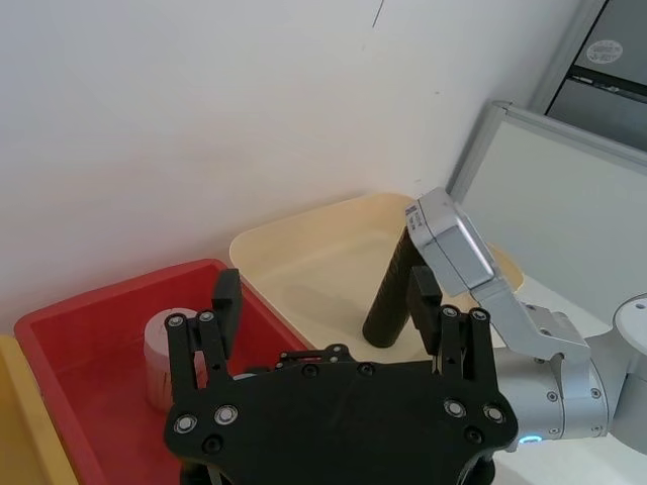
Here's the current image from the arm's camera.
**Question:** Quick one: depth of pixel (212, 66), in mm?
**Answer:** 356 mm

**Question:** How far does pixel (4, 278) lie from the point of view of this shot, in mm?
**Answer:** 329 mm

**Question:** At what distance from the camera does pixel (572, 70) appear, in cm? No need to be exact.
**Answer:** 91 cm

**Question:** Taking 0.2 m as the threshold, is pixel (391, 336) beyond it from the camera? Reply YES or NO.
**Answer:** YES

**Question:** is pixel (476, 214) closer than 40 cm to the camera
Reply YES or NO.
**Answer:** NO

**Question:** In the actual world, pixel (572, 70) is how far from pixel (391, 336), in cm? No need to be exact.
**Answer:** 85 cm

